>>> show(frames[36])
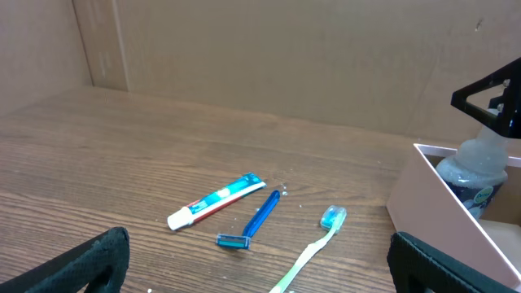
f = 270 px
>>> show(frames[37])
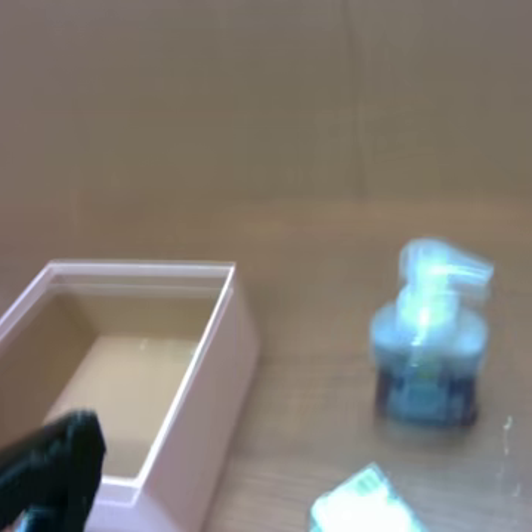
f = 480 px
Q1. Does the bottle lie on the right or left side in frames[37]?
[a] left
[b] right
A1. [b] right

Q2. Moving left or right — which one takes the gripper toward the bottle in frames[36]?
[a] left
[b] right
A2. [b] right

